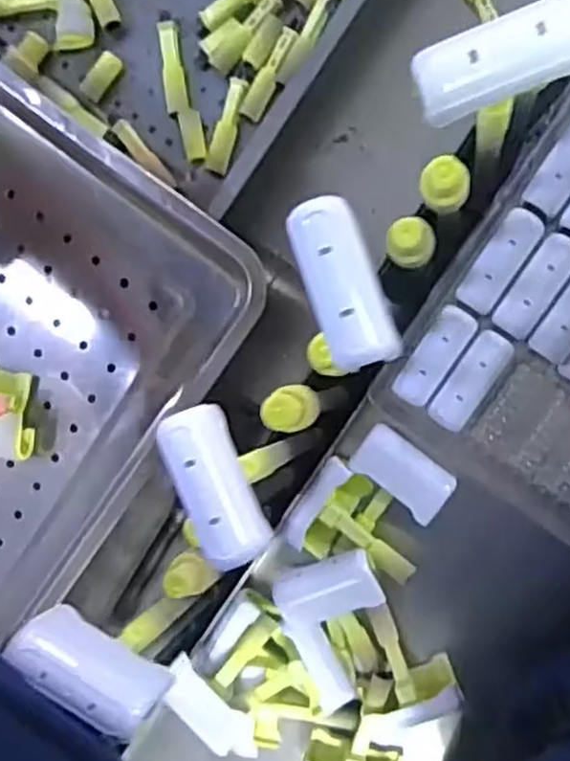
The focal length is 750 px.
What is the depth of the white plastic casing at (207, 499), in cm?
34.7
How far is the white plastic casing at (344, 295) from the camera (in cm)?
33.1
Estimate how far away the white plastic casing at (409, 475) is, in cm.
56.9
